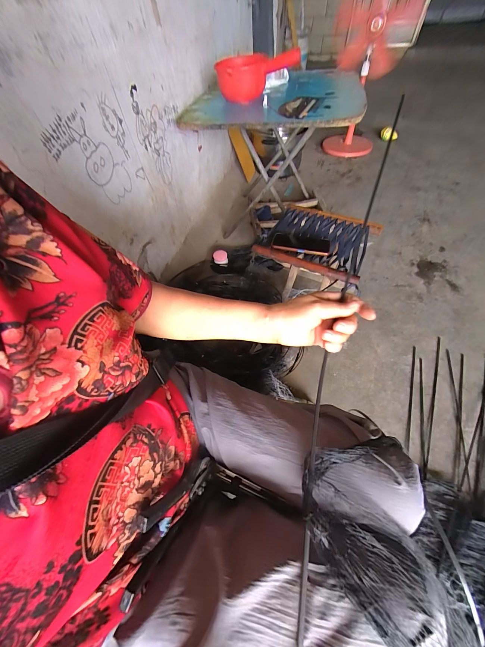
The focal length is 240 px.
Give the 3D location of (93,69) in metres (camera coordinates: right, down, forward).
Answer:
(-0.312, -0.534, 0.508)

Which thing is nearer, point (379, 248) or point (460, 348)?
point (460, 348)

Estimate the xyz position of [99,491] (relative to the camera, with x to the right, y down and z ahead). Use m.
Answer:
(-0.116, 0.136, 0.196)

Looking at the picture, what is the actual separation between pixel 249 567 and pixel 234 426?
5.66 inches

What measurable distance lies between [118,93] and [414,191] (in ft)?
4.754

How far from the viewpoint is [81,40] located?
47.6 centimetres

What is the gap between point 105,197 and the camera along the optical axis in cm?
58.8

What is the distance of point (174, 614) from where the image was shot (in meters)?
0.251

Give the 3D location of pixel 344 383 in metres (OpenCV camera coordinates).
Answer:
(0.314, 0.185, 0.742)

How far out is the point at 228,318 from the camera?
342 mm

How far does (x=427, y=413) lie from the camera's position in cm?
68.1

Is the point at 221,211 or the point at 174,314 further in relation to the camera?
the point at 221,211

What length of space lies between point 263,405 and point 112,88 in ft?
2.522

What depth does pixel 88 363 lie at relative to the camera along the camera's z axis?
182 millimetres

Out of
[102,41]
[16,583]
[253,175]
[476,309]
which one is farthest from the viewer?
[253,175]

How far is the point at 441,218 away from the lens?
3.869 ft

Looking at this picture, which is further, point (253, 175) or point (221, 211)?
point (253, 175)

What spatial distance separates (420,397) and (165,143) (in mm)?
1109

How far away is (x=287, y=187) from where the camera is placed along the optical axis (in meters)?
1.413

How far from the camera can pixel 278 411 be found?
351 millimetres

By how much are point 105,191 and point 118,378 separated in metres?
0.564

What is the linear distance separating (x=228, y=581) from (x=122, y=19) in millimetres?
1027

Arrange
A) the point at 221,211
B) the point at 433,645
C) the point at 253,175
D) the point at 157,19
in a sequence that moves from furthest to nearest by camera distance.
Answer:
the point at 253,175 → the point at 221,211 → the point at 157,19 → the point at 433,645
